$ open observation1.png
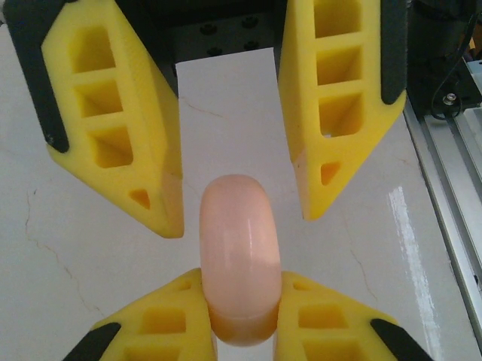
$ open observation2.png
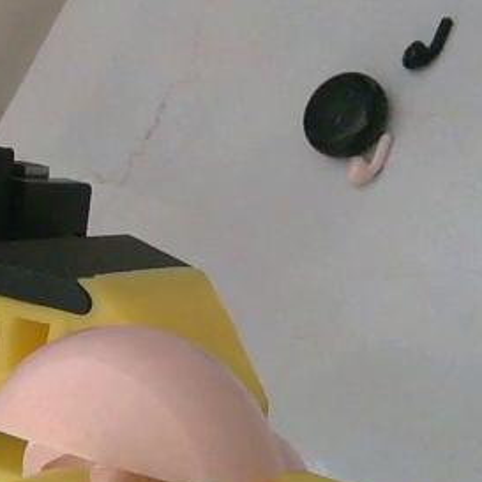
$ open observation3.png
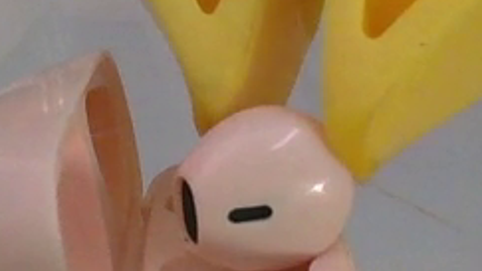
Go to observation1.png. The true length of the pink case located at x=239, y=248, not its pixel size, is 4 cm.
